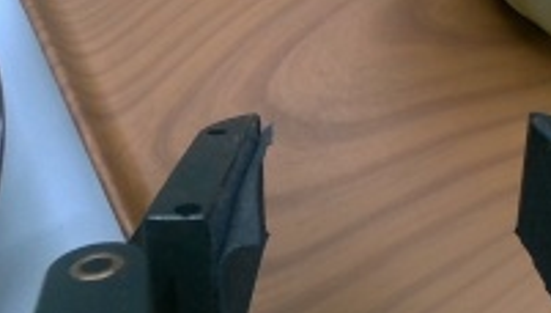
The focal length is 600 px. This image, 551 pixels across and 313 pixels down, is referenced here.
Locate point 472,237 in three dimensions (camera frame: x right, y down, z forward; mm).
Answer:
(52, 21, 154)

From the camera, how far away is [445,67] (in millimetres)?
173

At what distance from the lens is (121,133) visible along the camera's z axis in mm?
165

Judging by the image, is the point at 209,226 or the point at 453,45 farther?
the point at 453,45

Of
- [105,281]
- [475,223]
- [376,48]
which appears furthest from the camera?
[376,48]

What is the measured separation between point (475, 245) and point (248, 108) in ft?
0.237

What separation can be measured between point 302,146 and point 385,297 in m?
0.046

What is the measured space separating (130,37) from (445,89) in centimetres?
9.3

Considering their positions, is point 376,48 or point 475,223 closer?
point 475,223

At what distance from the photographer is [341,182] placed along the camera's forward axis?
160 mm

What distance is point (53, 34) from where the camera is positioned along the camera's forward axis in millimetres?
174

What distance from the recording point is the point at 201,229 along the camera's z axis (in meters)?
0.075

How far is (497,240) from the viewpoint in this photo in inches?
6.04

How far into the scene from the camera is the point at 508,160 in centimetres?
16.2

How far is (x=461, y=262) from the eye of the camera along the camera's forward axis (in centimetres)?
15.1

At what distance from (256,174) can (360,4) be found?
10.5 cm

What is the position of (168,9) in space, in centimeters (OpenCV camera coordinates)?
(-3.2, -4.4, 18.1)

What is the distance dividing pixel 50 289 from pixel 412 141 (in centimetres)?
11.6

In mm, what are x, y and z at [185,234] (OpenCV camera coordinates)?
(-11, 10, 75)

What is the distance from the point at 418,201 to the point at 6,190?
0.107 metres

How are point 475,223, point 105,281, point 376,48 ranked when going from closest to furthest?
point 105,281
point 475,223
point 376,48

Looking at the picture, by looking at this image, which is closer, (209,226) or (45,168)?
(209,226)

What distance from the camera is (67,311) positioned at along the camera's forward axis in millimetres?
65
